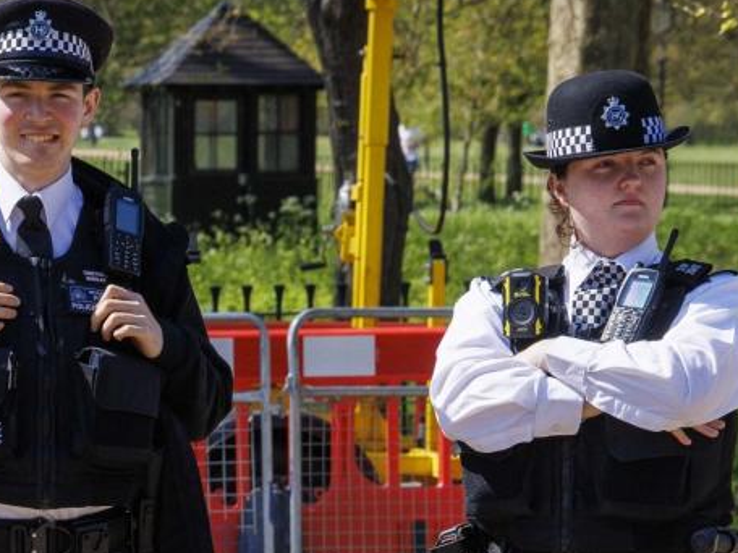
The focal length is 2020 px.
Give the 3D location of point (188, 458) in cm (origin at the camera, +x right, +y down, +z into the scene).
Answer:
(-37, 37, 412)

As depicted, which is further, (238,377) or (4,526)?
(238,377)

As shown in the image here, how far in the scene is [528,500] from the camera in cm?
396

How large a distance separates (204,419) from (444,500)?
444 centimetres

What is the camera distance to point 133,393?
389cm

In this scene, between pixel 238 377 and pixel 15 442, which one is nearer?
pixel 15 442

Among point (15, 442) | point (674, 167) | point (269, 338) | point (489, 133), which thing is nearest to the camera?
point (15, 442)

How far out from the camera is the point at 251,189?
26195 millimetres

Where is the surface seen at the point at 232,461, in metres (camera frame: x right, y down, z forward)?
(-0.58, 0.78, 8.57)

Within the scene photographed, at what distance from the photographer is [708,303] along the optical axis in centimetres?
405

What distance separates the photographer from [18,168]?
404cm

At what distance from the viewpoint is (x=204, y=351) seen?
4.13 meters

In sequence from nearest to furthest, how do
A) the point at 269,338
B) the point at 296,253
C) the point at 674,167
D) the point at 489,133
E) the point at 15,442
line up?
the point at 15,442 < the point at 269,338 < the point at 296,253 < the point at 489,133 < the point at 674,167

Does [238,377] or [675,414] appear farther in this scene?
[238,377]

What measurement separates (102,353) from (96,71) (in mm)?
624

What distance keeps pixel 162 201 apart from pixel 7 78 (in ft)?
74.8

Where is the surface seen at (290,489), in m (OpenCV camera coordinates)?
(-0.32, 0.88, 8.36)

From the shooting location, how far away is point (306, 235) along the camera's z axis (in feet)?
72.1

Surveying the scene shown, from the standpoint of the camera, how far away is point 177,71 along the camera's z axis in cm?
2564

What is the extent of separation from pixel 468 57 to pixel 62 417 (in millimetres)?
30807

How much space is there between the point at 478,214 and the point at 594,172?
2390 centimetres

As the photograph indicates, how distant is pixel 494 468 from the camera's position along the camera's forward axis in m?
4.01

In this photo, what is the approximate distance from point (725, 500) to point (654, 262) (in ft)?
1.65
